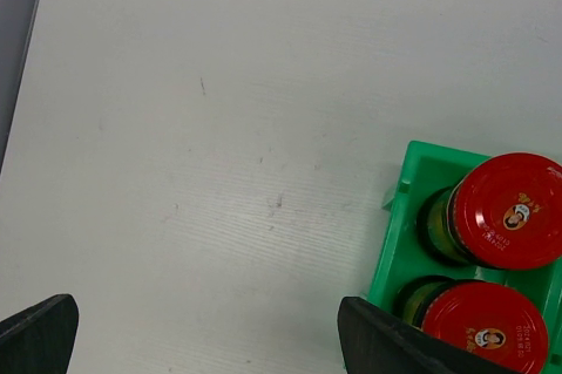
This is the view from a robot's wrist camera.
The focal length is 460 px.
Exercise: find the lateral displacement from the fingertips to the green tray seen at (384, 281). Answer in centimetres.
11.7 right
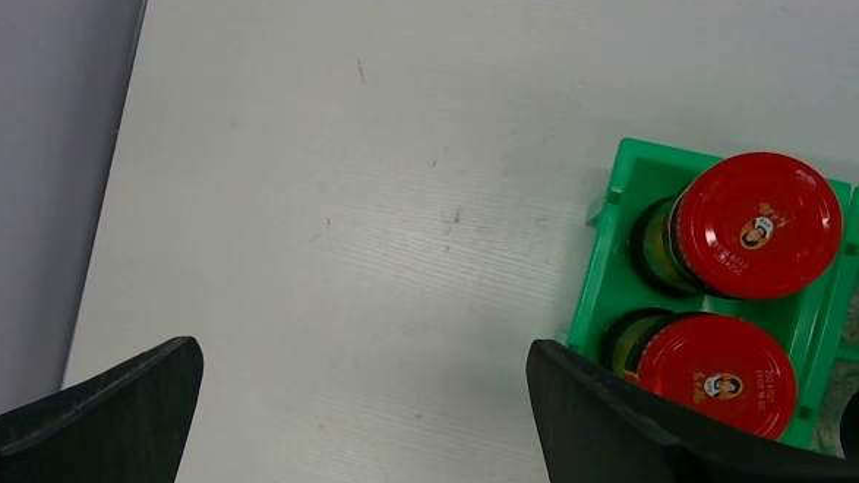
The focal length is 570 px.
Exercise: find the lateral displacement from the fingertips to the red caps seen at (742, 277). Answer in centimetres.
16.3 right
